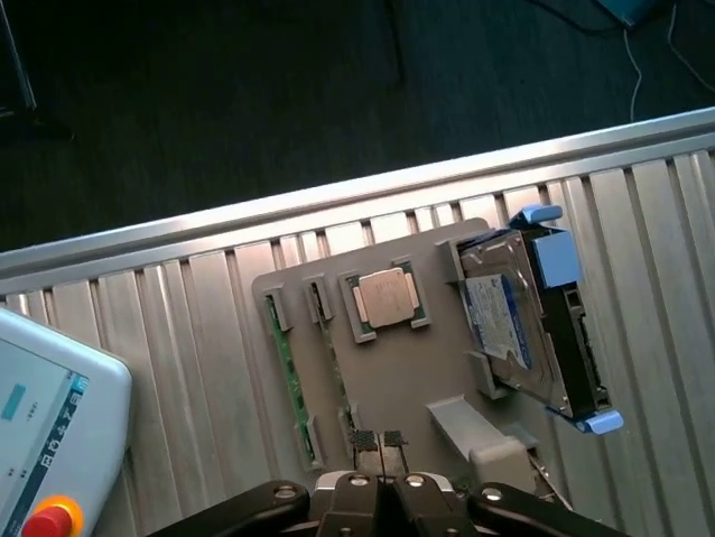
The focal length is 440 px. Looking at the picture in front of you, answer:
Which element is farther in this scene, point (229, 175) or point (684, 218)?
point (229, 175)

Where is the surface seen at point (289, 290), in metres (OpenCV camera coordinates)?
(-0.057, 0.019, 0.373)

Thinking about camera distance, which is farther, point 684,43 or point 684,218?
point 684,43

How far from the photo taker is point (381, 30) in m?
1.301

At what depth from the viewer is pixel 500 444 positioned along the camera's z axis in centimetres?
23.8

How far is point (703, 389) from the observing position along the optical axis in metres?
0.386

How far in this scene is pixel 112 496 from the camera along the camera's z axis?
0.365 m

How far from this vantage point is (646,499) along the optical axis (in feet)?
1.240

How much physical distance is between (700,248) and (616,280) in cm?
8.5

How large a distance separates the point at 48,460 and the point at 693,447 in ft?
1.748

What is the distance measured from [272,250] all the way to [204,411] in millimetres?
149

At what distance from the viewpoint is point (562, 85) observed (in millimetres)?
1310

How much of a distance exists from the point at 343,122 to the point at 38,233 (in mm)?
903

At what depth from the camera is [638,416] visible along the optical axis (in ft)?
1.255

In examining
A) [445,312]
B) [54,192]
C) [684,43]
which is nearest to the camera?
[445,312]

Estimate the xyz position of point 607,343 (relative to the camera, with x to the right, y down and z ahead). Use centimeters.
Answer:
(22.1, 6.6, 38.6)

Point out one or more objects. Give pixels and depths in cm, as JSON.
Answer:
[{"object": "fixture", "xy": [391, 381], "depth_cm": 36.8}]

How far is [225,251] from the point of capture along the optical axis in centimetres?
38.4
